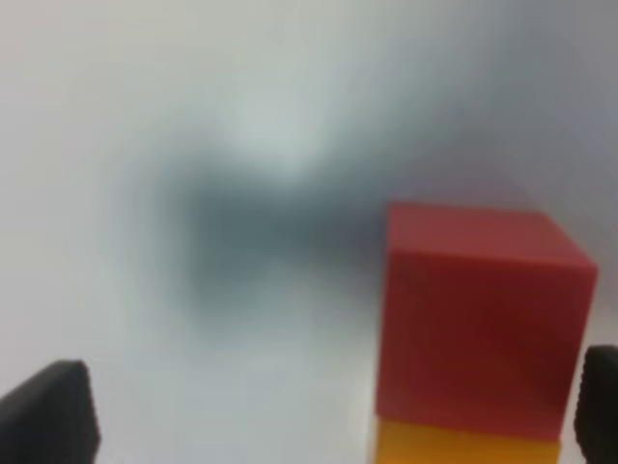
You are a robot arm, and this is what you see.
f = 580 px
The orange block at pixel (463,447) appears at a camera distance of 12.9 cm.
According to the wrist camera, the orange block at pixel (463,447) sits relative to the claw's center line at 1.8 cm down.
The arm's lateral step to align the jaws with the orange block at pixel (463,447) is 3.0 cm to the right.
